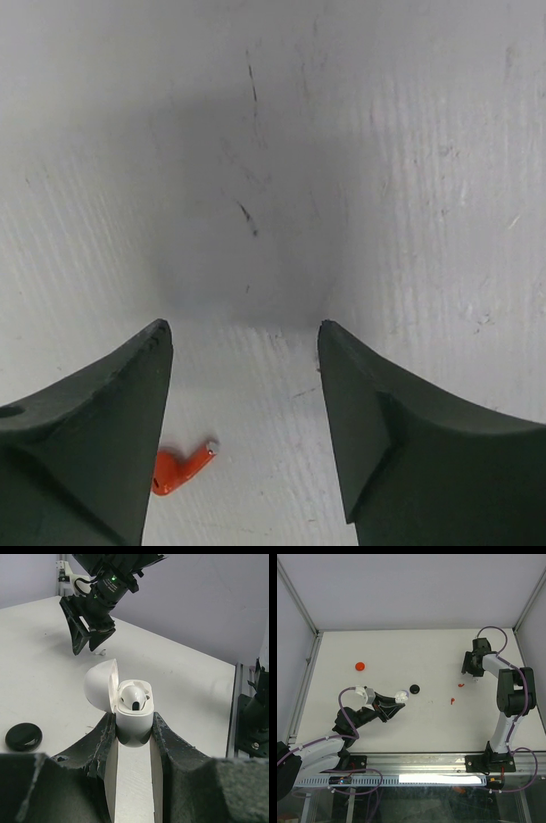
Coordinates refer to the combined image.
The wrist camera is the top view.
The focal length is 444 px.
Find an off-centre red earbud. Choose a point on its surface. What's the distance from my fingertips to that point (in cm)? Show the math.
Where the fingertips would meet: pixel (245, 328), depth ≈ 14.9 cm
Off-centre red earbud: pixel (182, 468), depth ≈ 18.0 cm
Ahead = object depth − fingertip depth = 18.0 − 14.9 = 3.1 cm
Right of the fingertips ≈ -2.6 cm
Down from the fingertips ≈ 6.1 cm
Total distance = √(ahead² + right² + down²) = √(3.1² + (-2.6)² + 6.1²) = 7.3 cm
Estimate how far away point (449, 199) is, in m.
0.136
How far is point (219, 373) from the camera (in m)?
0.168
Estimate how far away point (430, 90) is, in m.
0.126
